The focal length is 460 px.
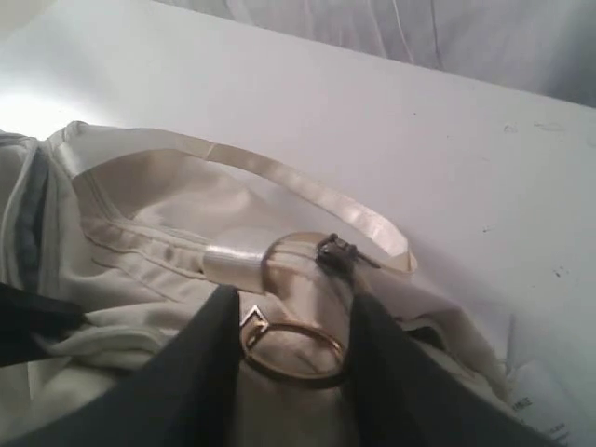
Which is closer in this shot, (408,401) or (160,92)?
(408,401)

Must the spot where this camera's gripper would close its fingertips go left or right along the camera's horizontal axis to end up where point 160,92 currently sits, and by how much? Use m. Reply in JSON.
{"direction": "left", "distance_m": 0.169}

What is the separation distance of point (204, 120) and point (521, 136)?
0.32 meters

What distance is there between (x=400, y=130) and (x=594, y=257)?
0.553 feet

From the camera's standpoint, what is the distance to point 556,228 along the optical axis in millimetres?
281

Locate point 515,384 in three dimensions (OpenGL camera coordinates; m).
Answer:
(0.114, -0.094, -0.242)

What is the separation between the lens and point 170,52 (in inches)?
24.64

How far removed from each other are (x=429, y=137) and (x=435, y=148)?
0.01 meters

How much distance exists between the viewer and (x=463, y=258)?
0.958 ft

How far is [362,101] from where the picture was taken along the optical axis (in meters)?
0.42

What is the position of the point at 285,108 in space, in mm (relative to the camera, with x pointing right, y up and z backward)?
(-12, 94, -457)

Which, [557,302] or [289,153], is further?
[289,153]

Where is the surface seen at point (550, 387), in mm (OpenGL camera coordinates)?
(129, -94, -235)

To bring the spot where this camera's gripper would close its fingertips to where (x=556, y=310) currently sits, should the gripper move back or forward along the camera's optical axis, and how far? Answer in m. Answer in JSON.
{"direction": "forward", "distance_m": 0.135}

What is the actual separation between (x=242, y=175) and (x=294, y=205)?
0.06m

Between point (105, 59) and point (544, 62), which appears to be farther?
point (105, 59)

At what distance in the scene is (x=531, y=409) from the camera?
0.764ft

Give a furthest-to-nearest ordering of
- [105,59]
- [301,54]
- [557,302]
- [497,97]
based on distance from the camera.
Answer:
[105,59]
[301,54]
[497,97]
[557,302]

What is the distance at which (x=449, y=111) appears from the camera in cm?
36.9

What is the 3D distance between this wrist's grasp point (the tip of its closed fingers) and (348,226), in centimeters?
22.2

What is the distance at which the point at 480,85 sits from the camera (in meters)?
0.37

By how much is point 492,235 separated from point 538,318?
5.8 centimetres

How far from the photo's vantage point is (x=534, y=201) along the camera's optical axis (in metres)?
0.30

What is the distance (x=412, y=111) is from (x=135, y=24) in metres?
0.53

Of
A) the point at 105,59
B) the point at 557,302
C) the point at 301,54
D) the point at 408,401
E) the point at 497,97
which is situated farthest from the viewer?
the point at 105,59

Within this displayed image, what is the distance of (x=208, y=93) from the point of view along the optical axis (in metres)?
0.53

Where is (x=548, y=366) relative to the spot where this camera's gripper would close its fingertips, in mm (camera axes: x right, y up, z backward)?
(131, -53, -121)
